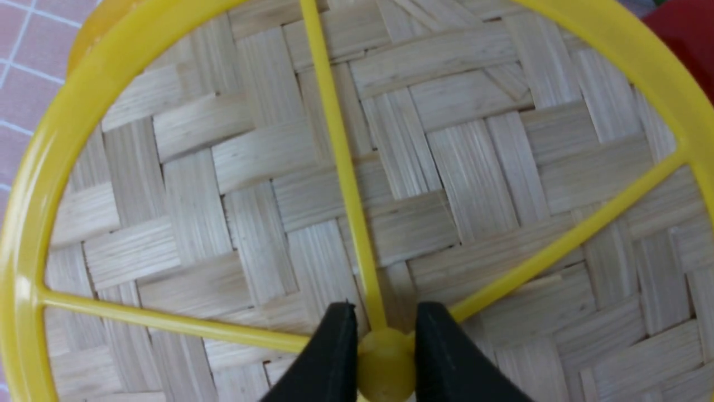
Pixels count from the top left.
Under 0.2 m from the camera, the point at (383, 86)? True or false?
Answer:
True.
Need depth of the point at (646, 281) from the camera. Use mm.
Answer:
147 mm.
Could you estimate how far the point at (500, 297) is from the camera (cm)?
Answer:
14.3 cm.
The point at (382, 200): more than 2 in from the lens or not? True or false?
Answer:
True.
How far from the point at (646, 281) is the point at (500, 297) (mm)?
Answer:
43 mm.
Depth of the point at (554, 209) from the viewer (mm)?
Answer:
145 mm.
